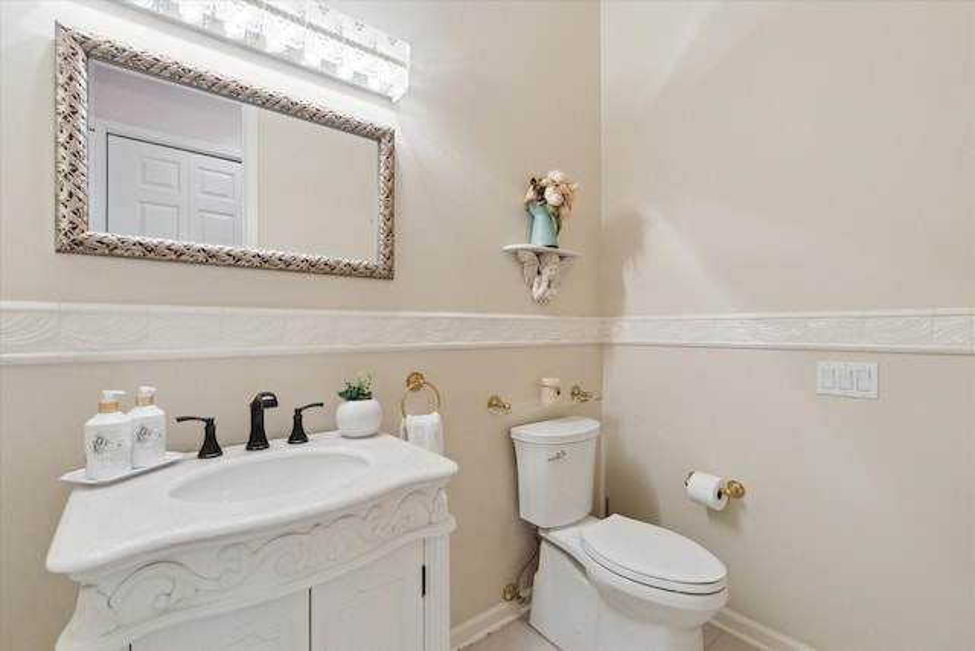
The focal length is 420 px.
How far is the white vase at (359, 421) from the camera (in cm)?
113.0
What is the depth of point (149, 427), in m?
0.856
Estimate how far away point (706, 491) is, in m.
1.599
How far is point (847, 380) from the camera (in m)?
1.380
